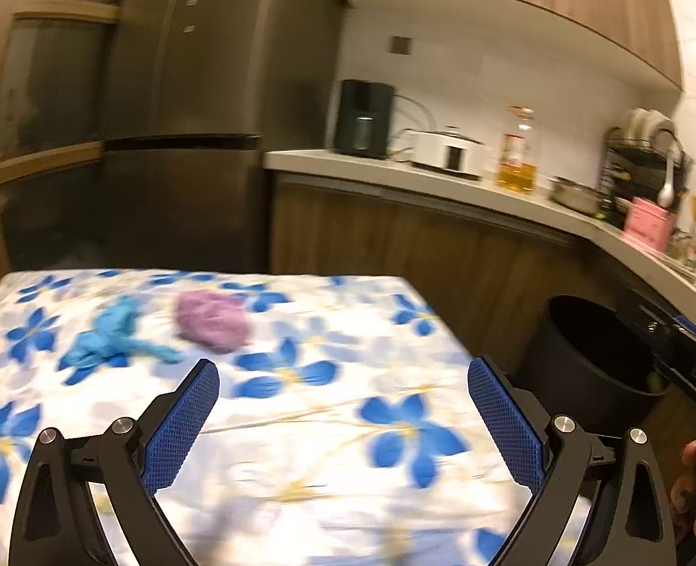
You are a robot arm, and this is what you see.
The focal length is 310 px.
Q1. How far does the camera sit from the blue-flowered cloth at pixel 326,460? Round it.
A1. 8 inches.

Q2. I need to know which of the purple wad at pixel 212,319 and the bin at pixel 595,353 is farther from the camera.
A2. The bin.

Q3. Which of the crumpled blue glove at pixel 110,342 and the surface at 339,332 is at the front, depth-wise?
A3. The crumpled blue glove at pixel 110,342.

Q4. From the camera's point of view, which is nearer: the surface at 198,410 or the surface at 312,504?
A4. The surface at 198,410.

